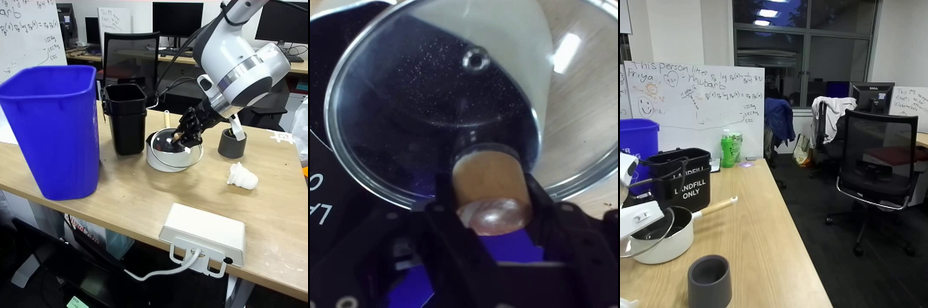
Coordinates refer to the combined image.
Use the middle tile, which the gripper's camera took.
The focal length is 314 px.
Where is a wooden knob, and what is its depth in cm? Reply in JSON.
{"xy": [491, 178], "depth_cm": 14.6}
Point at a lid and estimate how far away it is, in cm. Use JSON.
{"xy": [604, 106], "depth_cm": 23.1}
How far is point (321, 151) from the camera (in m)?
0.34
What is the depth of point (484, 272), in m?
0.08
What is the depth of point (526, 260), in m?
0.38
